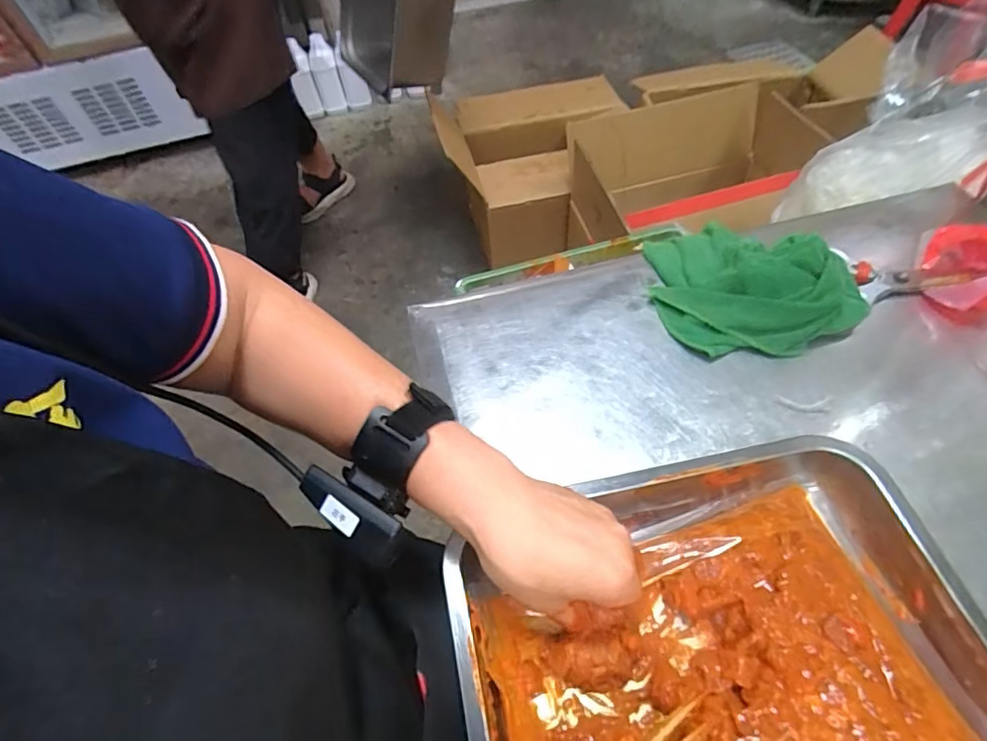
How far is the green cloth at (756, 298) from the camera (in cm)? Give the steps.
Opposite edges: (649, 297), (860, 293)
Actual span ≈ 18.5 cm
Span in pixels = sqrt((860 - 649)^2 + (297 - 293)^2) = 211 px
Focal length ≈ 540 px
Depth = focal length * actual span / span in pixels = 540 * 18.5 / 211 = 47.3 cm
